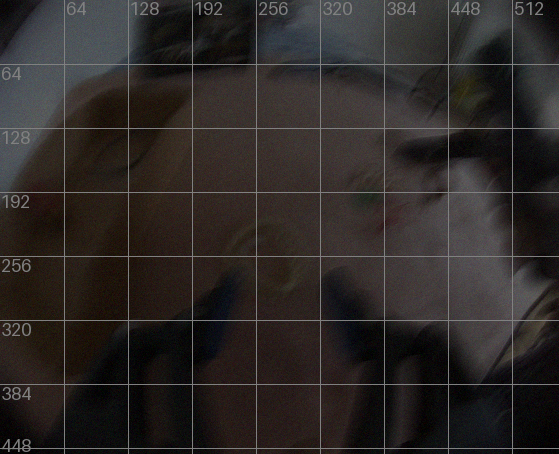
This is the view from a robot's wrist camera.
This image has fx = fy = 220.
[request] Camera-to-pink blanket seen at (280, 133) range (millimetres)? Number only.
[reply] 249
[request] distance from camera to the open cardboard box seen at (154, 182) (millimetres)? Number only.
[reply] 139
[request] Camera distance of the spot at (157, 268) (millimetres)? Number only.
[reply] 144
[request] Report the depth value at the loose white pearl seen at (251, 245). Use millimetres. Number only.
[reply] 165
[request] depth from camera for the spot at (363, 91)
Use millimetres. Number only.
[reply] 399
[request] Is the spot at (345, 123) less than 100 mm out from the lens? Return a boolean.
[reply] false
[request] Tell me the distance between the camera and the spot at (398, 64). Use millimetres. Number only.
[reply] 1351
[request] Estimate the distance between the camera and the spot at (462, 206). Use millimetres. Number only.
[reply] 253
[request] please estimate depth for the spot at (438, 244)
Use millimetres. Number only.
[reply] 202
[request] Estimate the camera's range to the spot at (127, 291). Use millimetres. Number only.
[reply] 124
